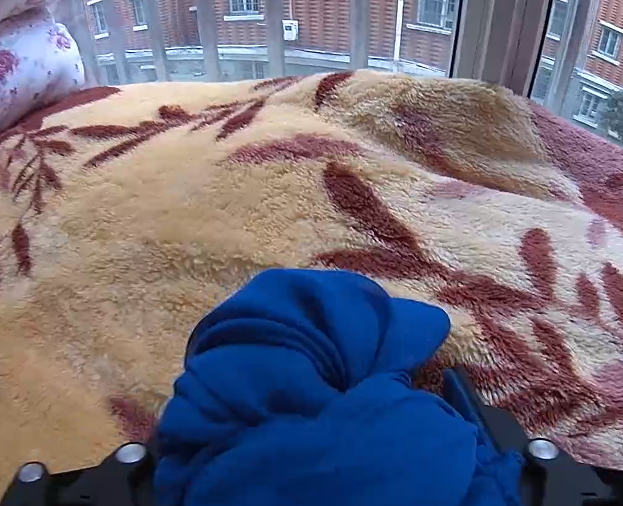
Along the viewing direction, how far away is the spot at (228, 335), in centimetres? Leave out the unit.
Answer: 7.6
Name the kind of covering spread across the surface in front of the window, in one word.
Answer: Blanket
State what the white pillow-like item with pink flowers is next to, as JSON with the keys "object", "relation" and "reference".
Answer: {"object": "white floral pillow-like item", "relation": "next to", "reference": "window"}
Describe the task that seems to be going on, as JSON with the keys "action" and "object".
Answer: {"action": "handling with a gripper", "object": "blue cloth"}
